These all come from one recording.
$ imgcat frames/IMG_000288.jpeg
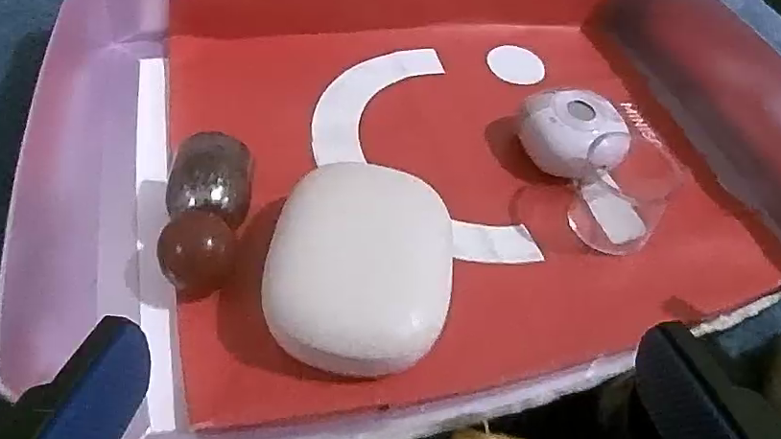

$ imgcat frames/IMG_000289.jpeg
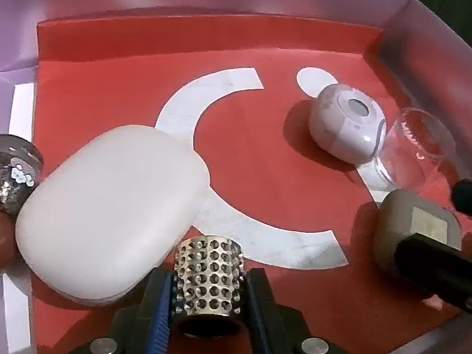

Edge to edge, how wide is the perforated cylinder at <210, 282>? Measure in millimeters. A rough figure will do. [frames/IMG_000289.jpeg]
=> 21 millimeters
